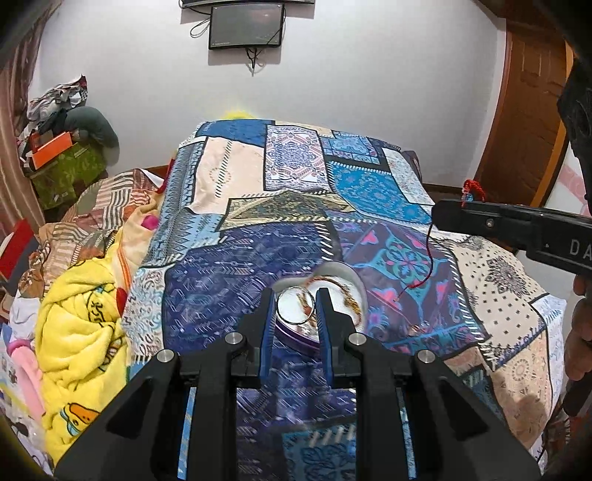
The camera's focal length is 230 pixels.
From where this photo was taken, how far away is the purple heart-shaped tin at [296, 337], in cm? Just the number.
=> 18.0
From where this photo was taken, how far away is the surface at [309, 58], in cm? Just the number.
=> 101.4
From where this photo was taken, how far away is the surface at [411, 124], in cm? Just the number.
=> 136.4
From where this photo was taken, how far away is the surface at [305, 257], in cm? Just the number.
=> 27.2
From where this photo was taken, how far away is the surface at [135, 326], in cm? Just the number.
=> 22.0
